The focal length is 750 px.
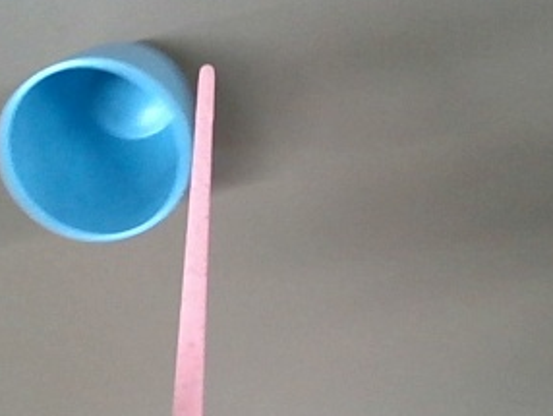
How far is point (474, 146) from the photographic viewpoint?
0.421m

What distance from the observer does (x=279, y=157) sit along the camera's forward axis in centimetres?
42.0

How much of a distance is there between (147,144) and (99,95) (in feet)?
0.115

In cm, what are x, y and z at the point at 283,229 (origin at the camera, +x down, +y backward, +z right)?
(1.3, -43.6, 0.3)

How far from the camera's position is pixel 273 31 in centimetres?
39.5

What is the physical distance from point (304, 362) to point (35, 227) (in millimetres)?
185

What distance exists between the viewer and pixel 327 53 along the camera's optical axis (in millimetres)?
400

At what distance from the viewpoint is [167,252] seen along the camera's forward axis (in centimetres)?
43.9

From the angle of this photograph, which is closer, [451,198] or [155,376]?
[451,198]

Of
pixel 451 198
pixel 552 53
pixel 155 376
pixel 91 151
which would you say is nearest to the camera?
pixel 91 151

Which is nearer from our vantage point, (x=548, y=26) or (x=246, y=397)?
(x=548, y=26)

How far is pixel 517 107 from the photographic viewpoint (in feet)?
1.358

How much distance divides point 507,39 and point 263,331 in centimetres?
21.6

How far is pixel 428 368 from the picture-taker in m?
0.474

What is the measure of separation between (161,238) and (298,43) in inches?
5.31

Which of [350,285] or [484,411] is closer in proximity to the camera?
[350,285]

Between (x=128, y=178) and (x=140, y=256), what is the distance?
8.0cm

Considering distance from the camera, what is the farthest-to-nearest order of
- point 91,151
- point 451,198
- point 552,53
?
1. point 451,198
2. point 552,53
3. point 91,151

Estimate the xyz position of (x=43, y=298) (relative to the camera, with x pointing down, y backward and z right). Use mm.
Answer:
(55, -446, -142)

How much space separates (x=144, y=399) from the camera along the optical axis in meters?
0.476

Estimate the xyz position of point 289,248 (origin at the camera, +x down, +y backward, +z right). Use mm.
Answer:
(24, -441, 7)

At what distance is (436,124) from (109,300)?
216 millimetres

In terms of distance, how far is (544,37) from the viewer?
40.1cm
